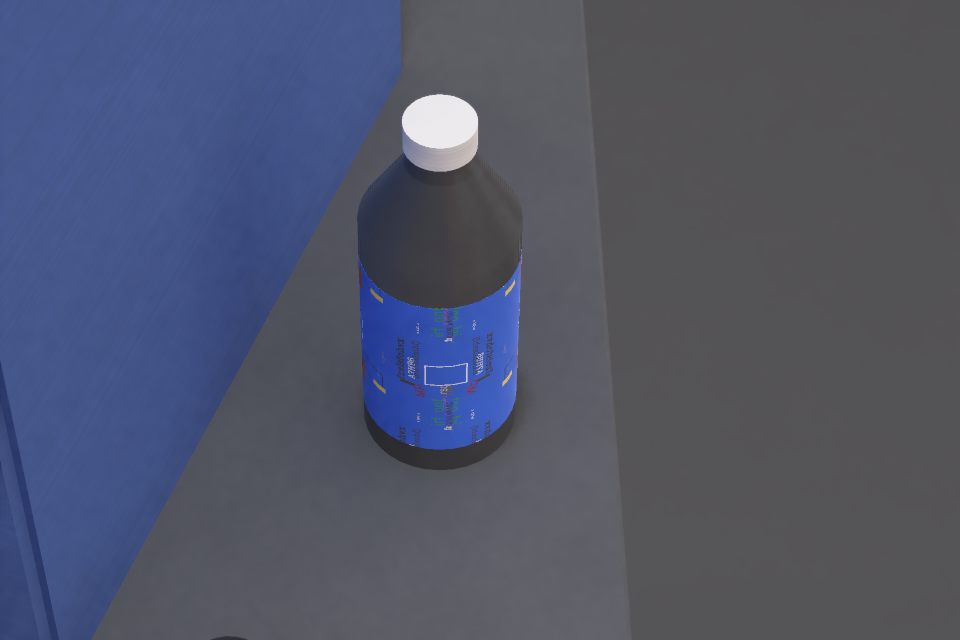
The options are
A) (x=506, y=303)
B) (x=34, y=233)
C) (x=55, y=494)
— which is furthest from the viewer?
(x=506, y=303)

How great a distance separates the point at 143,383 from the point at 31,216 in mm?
168

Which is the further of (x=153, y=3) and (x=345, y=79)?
(x=345, y=79)

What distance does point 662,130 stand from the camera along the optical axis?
2367 millimetres

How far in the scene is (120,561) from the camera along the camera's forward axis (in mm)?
1043

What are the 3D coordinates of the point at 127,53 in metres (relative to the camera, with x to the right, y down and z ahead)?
(-0.128, -0.097, 0.898)

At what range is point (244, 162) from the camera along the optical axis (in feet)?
3.47

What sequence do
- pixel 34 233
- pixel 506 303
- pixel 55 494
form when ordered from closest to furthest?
pixel 34 233 < pixel 55 494 < pixel 506 303

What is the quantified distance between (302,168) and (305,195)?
0.77 inches

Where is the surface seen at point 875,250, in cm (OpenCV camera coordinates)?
(36.2, -6.4, 227.0)

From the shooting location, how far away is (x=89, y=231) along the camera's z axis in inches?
35.81

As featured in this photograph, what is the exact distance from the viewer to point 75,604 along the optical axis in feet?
3.29

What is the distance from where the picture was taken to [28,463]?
0.91 meters

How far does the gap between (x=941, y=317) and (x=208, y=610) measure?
1.29m

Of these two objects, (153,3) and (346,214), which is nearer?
(153,3)

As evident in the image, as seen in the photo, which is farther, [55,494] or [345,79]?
[345,79]

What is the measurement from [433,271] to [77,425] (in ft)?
0.51

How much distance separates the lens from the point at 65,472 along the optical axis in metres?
0.95

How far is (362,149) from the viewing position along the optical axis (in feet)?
4.00

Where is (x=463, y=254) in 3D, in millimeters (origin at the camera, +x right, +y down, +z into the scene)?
(-7, -26, 995)

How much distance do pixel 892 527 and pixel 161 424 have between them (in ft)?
3.72

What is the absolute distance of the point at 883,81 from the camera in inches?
95.05

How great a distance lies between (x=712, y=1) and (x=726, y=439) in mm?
555
